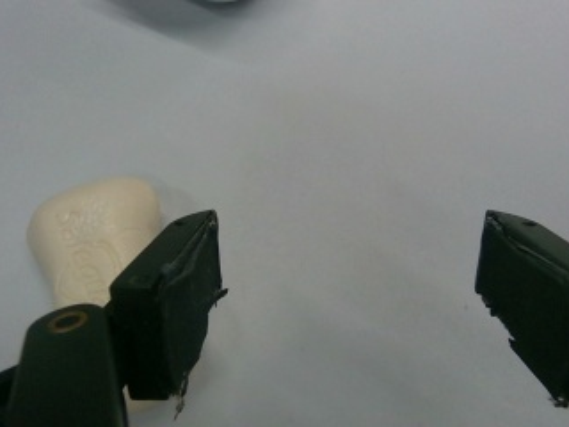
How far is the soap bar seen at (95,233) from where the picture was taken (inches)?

5.9 inches

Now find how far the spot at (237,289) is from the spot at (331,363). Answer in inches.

2.0 inches

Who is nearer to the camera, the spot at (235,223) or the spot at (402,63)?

The spot at (235,223)

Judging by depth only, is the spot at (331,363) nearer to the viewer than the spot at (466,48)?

Yes

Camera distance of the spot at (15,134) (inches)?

8.3 inches

